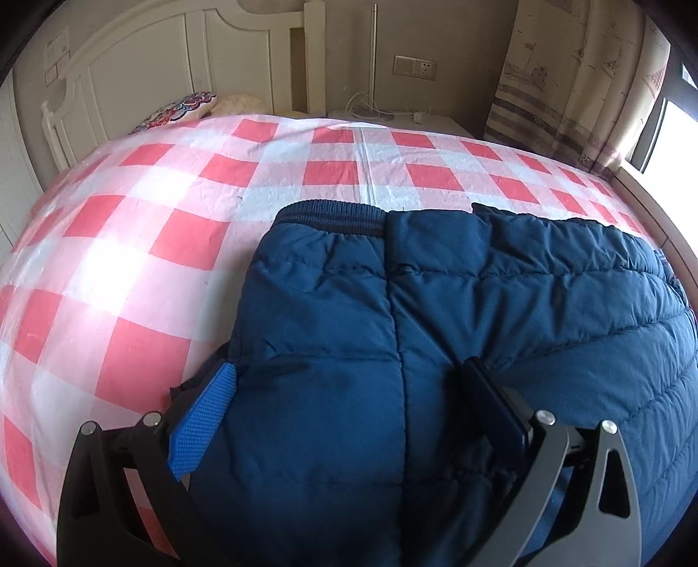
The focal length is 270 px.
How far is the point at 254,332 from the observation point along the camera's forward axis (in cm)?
11.4

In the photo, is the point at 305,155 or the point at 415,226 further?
the point at 305,155

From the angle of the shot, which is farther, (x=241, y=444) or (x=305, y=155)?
(x=305, y=155)

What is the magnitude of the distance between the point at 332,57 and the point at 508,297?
42.76 inches

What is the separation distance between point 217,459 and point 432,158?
1.188 ft

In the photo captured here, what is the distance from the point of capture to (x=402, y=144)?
33.2 centimetres

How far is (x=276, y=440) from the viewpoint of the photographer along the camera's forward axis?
88mm

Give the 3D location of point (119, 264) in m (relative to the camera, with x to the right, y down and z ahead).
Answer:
(-0.171, -0.016, 0.148)

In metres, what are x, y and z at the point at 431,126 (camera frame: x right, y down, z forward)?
(0.305, -0.581, 0.823)

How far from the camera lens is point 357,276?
0.132m

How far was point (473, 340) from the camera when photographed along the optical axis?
0.113 meters

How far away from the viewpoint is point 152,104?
0.717 m

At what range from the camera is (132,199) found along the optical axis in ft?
0.593

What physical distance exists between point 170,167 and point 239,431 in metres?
0.273

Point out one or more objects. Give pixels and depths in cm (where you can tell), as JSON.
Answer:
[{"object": "white cable", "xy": [399, 113]}, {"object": "white headboard", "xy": [144, 65]}, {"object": "dark blue quilted jacket", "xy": [436, 326], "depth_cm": 11.6}, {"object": "bright window", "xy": [671, 144]}, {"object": "curtain", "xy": [567, 87]}]

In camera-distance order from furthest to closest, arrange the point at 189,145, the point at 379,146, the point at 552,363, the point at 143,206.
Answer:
1. the point at 379,146
2. the point at 189,145
3. the point at 143,206
4. the point at 552,363

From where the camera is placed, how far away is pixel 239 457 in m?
0.084

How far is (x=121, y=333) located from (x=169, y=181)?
0.164 meters
